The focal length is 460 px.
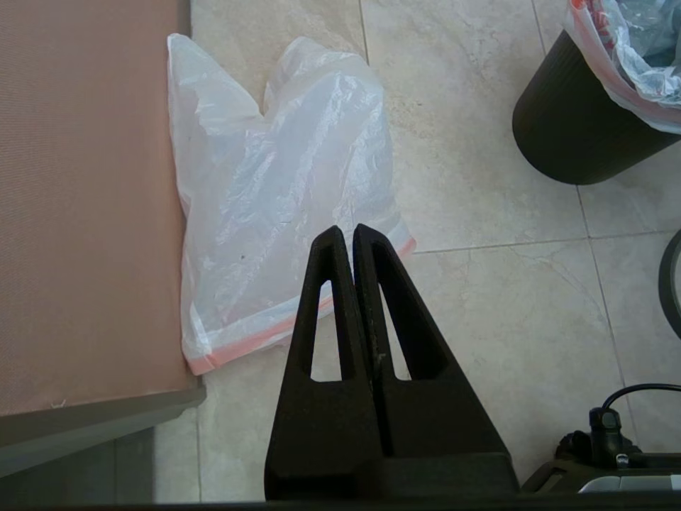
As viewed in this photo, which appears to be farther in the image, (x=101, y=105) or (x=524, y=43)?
(x=524, y=43)

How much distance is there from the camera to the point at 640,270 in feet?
2.395

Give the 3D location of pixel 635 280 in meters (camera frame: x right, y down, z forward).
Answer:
(0.445, 0.039, 0.725)

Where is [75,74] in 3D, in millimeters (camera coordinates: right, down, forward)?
(-209, -142, 353)

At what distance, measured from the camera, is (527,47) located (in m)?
0.834

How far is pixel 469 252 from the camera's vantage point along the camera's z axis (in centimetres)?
72.1

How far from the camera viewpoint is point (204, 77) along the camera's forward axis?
620mm

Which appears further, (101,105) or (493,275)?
(493,275)

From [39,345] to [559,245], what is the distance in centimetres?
69.8

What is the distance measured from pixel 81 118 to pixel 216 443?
1.566ft

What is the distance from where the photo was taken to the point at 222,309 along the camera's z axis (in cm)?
55.6

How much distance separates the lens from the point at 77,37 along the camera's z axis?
364 mm

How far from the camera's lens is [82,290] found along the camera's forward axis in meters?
0.338

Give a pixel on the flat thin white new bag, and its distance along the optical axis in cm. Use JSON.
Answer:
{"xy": [275, 234], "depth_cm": 57.8}

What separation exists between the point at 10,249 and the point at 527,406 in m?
0.655

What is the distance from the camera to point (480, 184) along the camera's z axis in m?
0.752

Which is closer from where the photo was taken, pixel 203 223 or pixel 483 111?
pixel 203 223

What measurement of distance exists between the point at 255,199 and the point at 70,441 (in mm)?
337
